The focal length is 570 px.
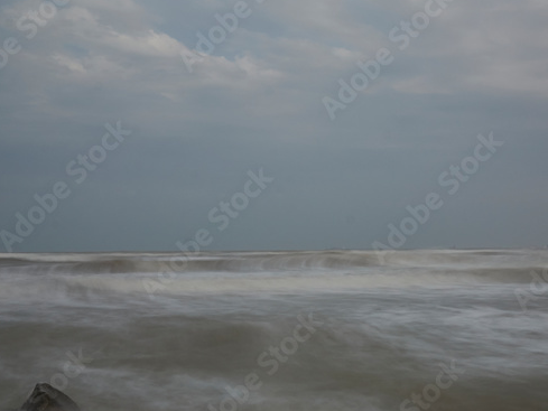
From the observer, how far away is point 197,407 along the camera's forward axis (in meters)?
7.41

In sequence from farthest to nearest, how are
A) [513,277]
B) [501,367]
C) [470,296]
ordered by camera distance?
[513,277] > [470,296] > [501,367]

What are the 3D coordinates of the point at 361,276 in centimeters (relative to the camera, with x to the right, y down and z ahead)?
(427, 350, 2742)

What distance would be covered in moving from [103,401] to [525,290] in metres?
15.8

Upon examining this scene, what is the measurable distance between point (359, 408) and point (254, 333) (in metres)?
4.48

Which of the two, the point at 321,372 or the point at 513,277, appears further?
the point at 513,277

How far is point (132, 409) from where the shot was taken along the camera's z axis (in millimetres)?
7499

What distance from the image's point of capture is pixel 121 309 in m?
14.0

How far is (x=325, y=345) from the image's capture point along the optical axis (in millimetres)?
10093

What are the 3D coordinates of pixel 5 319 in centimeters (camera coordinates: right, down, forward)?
(-587, 256, 1290)

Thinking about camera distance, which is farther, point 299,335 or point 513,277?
point 513,277

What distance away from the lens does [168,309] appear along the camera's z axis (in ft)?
45.2

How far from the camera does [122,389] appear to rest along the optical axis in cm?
822

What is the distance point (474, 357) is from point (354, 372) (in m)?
2.04

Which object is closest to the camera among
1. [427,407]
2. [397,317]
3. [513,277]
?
[427,407]

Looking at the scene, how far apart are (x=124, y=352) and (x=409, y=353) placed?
492 cm

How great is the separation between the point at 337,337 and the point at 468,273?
765 inches

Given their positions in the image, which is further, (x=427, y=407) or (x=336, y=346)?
(x=336, y=346)

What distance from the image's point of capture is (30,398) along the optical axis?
7046mm

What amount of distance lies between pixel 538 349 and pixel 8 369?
8.65m

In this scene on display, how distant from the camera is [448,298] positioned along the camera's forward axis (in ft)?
55.1

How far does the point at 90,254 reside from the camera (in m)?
57.5

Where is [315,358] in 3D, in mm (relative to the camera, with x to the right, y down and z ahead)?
(696, 2552, 9300)
